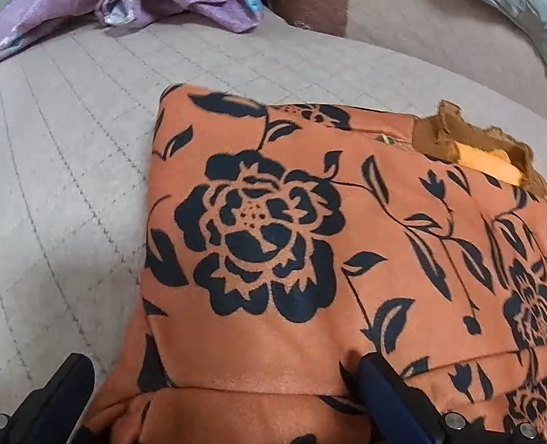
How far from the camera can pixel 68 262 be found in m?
0.125

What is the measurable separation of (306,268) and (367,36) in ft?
1.350

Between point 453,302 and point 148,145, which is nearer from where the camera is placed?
point 453,302

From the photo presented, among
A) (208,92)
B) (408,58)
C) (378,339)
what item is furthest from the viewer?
(408,58)

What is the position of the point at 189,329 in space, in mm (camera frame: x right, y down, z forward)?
(-26, 34, 92)

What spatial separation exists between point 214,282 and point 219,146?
66 mm

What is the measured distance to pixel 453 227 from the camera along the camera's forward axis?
149 mm

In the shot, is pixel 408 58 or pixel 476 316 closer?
pixel 476 316

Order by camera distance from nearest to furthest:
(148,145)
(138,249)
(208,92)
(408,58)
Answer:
(138,249)
(208,92)
(148,145)
(408,58)

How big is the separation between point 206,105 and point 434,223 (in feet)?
0.431

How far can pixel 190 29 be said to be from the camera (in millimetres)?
287

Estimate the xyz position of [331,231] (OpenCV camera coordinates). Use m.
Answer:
(0.024, 0.004, 0.125)

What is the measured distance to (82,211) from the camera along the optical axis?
14.3 cm

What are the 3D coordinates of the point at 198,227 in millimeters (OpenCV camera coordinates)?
(-28, 2, 113)

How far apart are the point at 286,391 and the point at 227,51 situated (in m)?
0.284

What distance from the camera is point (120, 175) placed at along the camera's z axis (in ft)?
0.526

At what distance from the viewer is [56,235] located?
13.2 centimetres

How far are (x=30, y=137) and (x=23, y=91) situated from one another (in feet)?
0.330

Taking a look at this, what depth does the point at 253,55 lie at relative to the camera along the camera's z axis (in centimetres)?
26.7

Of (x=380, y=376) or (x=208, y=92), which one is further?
(x=208, y=92)

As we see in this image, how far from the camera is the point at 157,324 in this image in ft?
0.303

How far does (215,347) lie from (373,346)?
2.26 inches

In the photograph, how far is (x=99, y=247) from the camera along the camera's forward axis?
0.132 m
